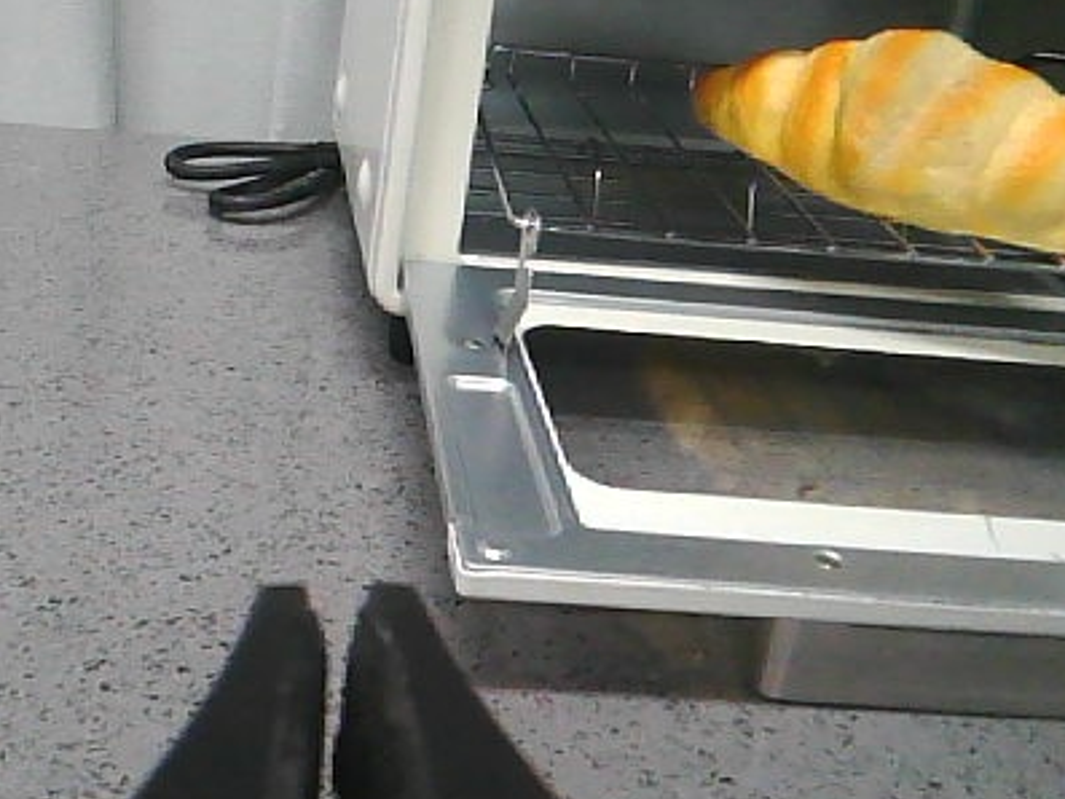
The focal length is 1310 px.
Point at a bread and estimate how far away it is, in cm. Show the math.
Position in the image: (910, 130)
Endpoints: (934, 229), (978, 52)
Size in the image = sqrt((978 - 934)^2 + (229 - 52)^2) = 182 px
Real size: about 5.5 cm
Distance = focal length * real size / size in the image = 1310 * 5.5 / 182 = 39.6 cm
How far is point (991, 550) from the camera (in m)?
0.305
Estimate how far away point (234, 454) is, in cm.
37.8
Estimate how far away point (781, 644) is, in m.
0.290
